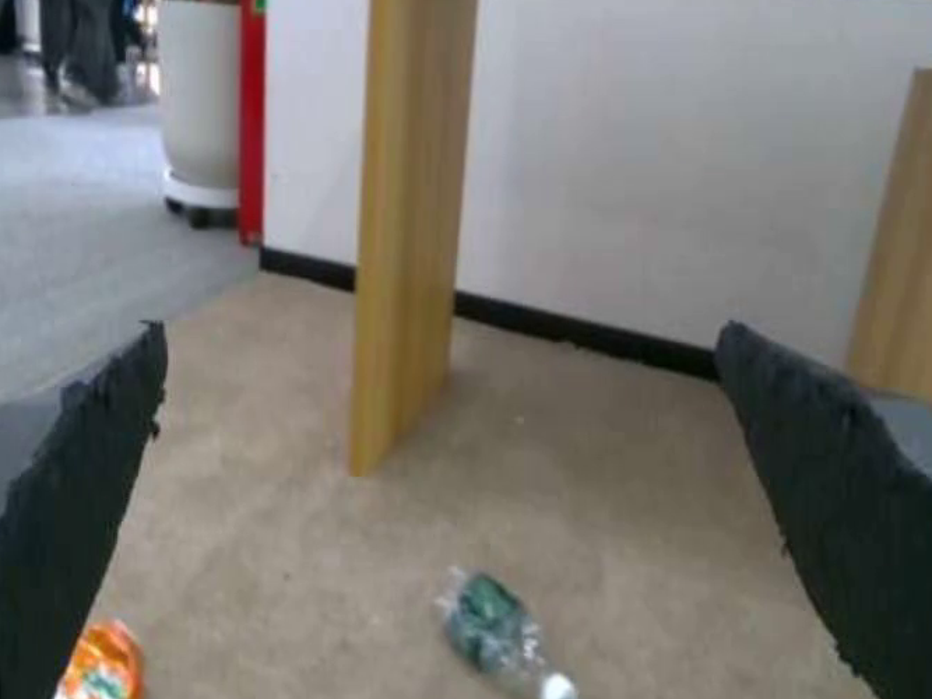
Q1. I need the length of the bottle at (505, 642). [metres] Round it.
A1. 0.16 m

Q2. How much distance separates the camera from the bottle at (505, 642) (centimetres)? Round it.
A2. 66 cm

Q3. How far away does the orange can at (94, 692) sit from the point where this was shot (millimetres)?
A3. 569 mm

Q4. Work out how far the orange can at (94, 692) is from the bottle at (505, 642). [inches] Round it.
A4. 15 in

